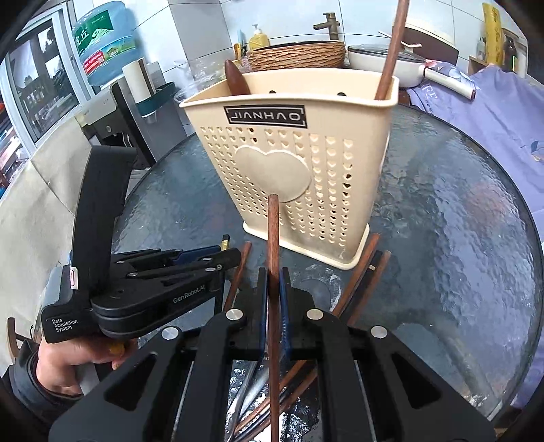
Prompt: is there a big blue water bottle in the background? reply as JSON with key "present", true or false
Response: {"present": true}

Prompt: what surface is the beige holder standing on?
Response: dark, marble-patterned round tabletop

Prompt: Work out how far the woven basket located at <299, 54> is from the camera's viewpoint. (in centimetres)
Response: 50.8

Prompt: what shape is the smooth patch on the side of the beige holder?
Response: The smooth patch is heart-shaped.

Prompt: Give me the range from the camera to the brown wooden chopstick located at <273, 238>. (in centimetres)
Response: 12.9

